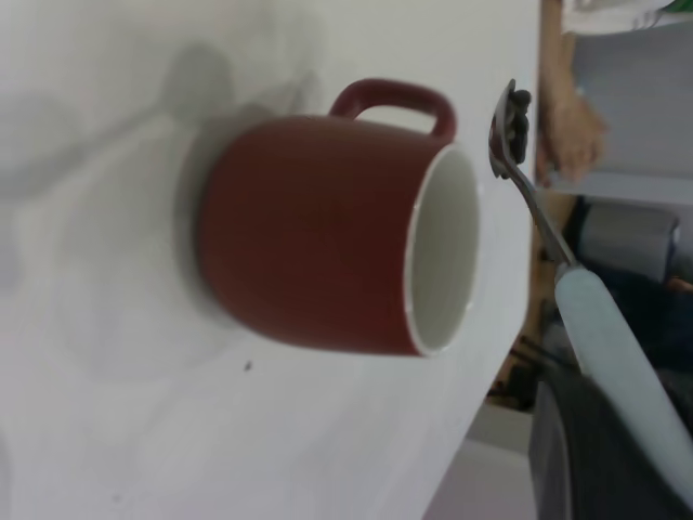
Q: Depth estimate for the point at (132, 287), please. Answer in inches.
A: around 9.1 inches
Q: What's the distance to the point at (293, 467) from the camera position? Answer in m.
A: around 0.354 metres
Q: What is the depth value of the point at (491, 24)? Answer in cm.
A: around 53.5 centimetres
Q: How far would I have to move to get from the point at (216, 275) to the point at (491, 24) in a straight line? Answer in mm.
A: around 385 millimetres
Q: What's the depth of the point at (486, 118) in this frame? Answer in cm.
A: around 56.3 centimetres
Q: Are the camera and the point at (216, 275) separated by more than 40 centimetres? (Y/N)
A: N
